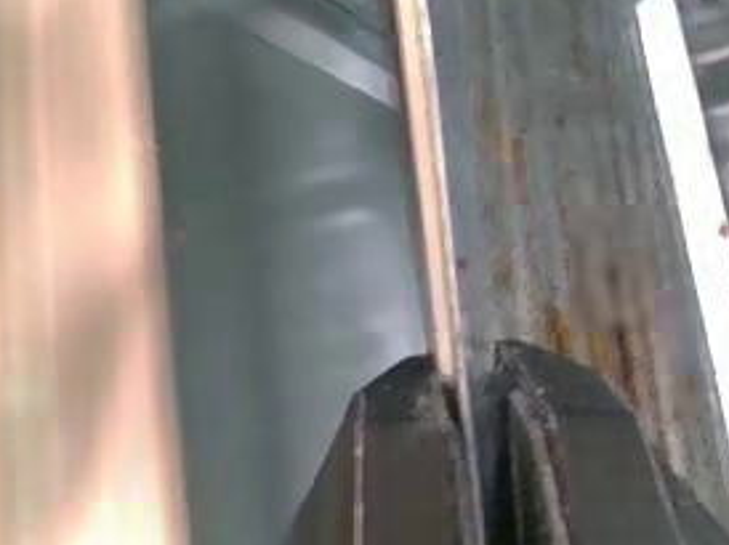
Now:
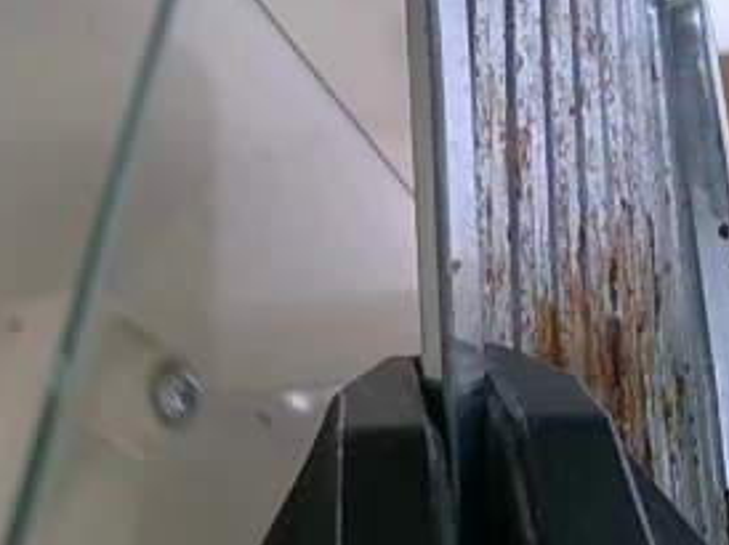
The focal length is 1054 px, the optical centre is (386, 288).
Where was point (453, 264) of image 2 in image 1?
moved
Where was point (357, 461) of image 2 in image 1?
on the gripper
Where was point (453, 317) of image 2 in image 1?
moved
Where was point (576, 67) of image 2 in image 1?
moved
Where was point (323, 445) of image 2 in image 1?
on the gripper
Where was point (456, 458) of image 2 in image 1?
on the gripper
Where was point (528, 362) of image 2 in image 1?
on the gripper
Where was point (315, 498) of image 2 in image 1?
on the gripper
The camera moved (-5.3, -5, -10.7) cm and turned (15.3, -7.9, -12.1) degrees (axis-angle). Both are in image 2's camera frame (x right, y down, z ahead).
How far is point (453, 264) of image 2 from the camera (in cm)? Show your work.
In image 1: it moved, so can't triangulate
Depth by eye ≈ 8.7 cm
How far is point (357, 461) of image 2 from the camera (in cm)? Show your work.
In image 1: it moves with the camera, so can't triangulate
Depth by eye ≈ 7.4 cm
